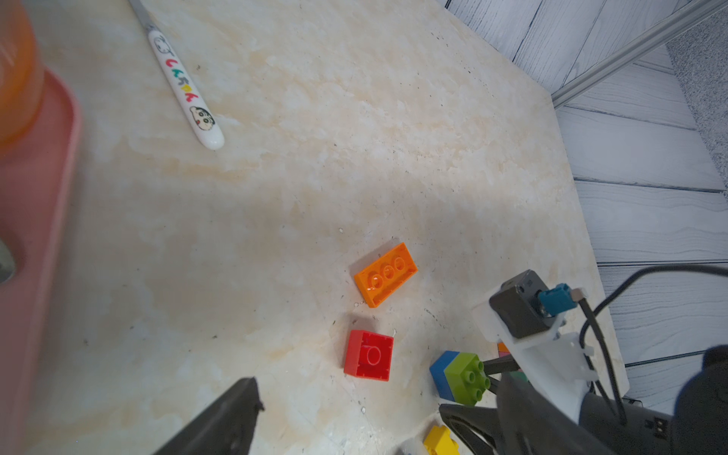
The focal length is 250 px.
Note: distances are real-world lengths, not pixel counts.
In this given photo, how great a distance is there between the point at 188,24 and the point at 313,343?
0.249m

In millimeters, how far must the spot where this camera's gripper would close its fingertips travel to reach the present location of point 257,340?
114

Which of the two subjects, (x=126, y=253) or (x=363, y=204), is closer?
(x=126, y=253)

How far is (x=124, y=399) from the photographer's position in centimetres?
13.5

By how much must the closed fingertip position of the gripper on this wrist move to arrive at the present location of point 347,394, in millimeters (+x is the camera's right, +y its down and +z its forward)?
(-20, 63, 106)

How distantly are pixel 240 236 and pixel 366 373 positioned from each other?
0.438 ft

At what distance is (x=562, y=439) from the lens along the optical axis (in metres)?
0.063

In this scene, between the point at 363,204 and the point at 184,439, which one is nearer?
the point at 184,439

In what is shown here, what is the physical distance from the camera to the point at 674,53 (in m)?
0.544

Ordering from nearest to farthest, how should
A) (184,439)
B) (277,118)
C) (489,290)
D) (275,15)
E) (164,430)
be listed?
(184,439)
(164,430)
(277,118)
(275,15)
(489,290)

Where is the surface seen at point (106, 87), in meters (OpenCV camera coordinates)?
(-0.167, -0.090, 0.160)

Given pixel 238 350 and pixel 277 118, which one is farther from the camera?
pixel 277 118

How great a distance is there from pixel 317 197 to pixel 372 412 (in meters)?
0.174

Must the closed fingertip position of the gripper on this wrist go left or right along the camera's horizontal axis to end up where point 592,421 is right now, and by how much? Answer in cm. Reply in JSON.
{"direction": "right", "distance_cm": 13.9}

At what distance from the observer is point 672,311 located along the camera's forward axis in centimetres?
53.2

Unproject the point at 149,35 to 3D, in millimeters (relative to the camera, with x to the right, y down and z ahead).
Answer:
(-153, -132, 175)

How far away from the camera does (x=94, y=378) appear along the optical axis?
131 millimetres

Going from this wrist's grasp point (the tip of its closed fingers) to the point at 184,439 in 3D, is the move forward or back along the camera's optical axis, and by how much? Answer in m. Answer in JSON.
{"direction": "back", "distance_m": 0.032}

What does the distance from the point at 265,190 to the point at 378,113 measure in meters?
0.165

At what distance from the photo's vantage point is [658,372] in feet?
1.755

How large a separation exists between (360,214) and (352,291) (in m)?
0.070

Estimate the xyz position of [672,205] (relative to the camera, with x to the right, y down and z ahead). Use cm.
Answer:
(63.5, -7.3, 54.0)

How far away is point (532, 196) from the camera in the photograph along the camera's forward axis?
0.478 metres

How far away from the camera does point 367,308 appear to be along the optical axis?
8.98 inches

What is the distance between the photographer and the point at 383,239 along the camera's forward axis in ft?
0.841

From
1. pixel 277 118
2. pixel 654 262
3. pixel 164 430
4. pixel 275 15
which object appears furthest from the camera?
pixel 654 262

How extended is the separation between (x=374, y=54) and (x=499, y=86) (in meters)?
0.329
